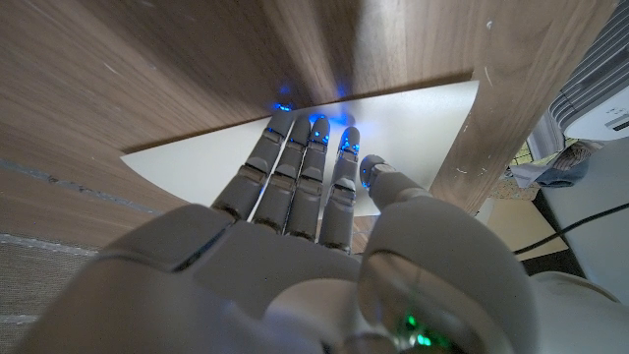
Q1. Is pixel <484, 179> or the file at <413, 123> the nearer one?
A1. file at <413, 123>

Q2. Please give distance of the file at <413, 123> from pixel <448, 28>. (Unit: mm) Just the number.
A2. 69

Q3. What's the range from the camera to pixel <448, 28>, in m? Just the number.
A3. 0.124

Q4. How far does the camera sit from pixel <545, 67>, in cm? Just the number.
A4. 15.2

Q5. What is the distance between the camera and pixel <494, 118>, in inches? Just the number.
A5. 7.6

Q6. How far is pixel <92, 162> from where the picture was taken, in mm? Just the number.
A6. 211

